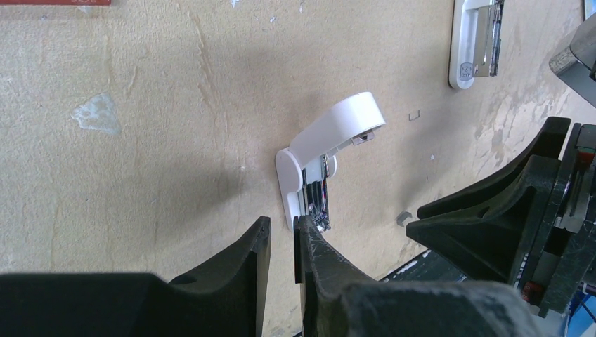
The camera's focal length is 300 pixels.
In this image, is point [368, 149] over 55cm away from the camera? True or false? false
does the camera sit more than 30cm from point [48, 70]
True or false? false
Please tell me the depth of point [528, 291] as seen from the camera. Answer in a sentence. Point [528, 291] sits about 17.4cm away.
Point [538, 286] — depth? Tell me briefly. Maybe 17.1cm.
